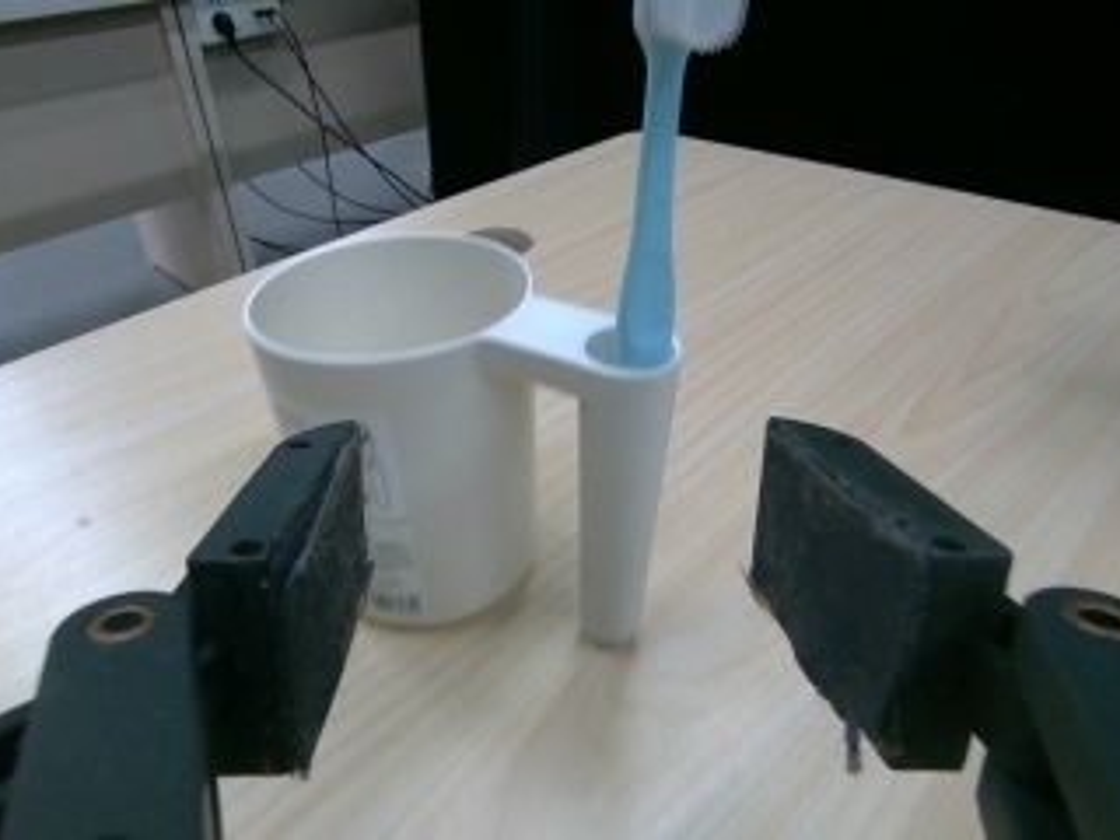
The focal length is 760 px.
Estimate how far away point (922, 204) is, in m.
0.475
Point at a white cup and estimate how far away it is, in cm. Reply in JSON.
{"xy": [397, 421], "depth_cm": 17.8}
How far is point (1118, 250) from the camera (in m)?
0.408
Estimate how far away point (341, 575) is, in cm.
9.2
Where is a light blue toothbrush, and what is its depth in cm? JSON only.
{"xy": [659, 194], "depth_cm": 14.0}
